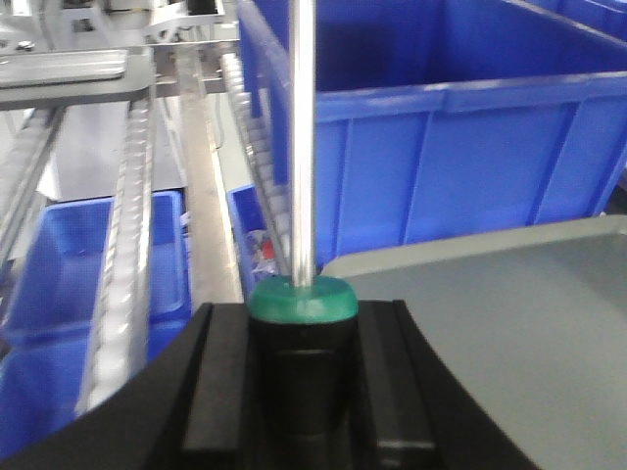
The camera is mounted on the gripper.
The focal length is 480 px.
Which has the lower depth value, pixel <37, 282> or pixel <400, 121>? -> pixel <400, 121>
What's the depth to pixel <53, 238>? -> 1.261 m
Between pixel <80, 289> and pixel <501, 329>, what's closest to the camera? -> pixel <501, 329>
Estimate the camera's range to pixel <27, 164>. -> 0.677 m
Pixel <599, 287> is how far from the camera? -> 0.438 m
